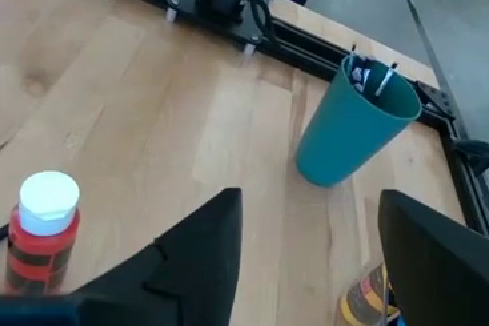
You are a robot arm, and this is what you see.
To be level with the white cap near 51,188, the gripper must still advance 10 cm.
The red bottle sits 16 cm from the gripper's fingertips.
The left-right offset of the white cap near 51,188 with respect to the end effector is 12 cm to the left.
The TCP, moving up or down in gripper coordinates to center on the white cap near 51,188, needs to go 5 cm down.
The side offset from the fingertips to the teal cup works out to 6 cm to the right.
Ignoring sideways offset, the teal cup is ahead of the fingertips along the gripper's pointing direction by 26 cm.
